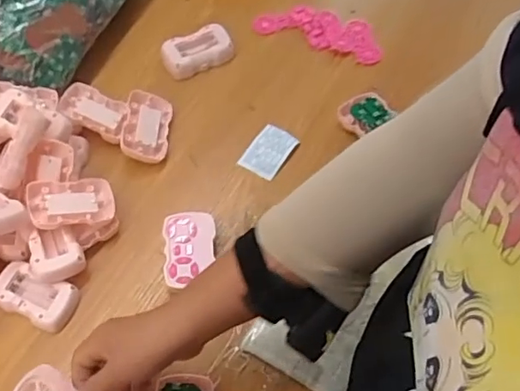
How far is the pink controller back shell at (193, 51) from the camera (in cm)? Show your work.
Endpoints: (163, 64), (232, 38)
Actual span ≈ 9.7 cm
Span in the image = √((232 - 163)² + (64 - 38)²) = 74 px
Focal length ≈ 530 px
Depth = focal length · actual span / span in the image = 530 · 9.7 / 74 = 69.5 cm
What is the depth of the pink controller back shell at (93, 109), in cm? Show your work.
Endpoints: (61, 96), (122, 126)
Actual span ≈ 8.5 cm
Span in the image = √((122 - 61)² + (126 - 96)²) = 68 px
Depth = focal length · actual span / span in the image = 530 · 8.5 / 68 = 66.2 cm
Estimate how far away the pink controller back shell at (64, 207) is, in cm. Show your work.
Endpoints: (26, 206), (114, 200)
Actual span ≈ 9.7 cm
Span in the image = √((114 - 26)² + (206 - 200)²) = 88 px
Depth = focal length · actual span / span in the image = 530 · 9.7 / 88 = 58.4 cm
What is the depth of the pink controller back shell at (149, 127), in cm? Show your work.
Endpoints: (153, 93), (140, 161)
Actual span ≈ 8.5 cm
Span in the image = √((153 - 140)² + (161 - 93)²) = 69 px
Depth = focal length · actual span / span in the image = 530 · 8.5 / 69 = 65.3 cm
